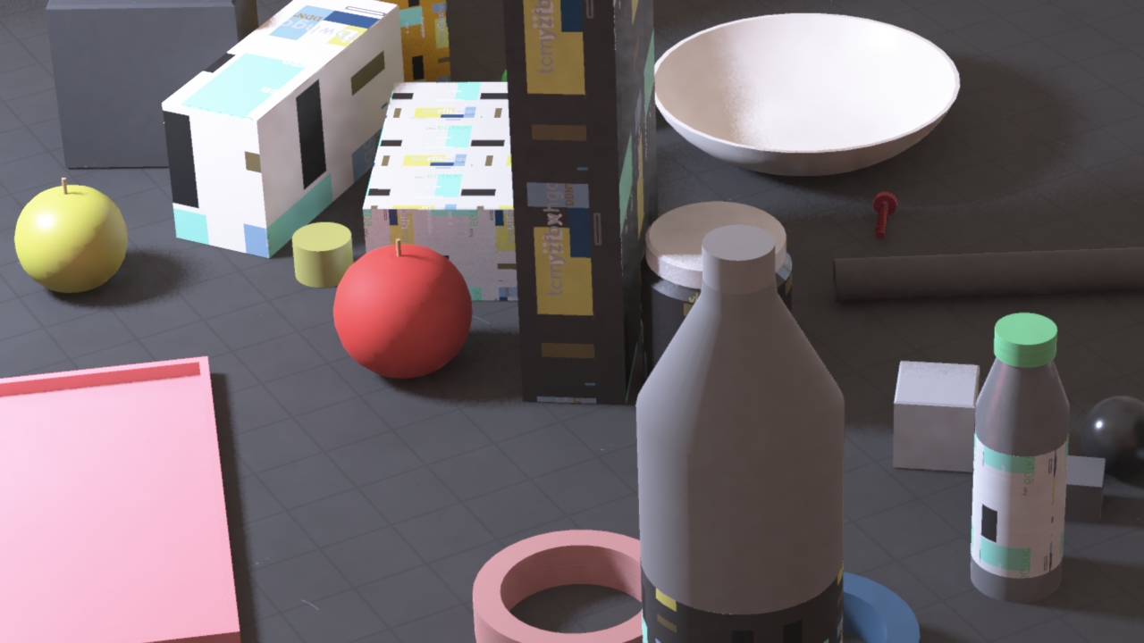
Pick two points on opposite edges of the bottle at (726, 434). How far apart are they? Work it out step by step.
Physical size ≈ 8.6 cm
Edge pixels: (637, 434), (844, 434)
Size in the image = 844 - 637 = 207 px
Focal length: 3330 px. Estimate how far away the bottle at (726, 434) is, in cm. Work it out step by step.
Depth = focal length · physical size / size in the image = 3330 · 8.6 / 207 = 138.3 cm
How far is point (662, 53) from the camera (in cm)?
222.0
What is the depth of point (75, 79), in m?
2.07
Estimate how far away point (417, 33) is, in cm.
215.5
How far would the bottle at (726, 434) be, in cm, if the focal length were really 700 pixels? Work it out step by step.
Depth = focal length · physical size / size in the image = 700 · 8.6 / 207 = 29.1 cm
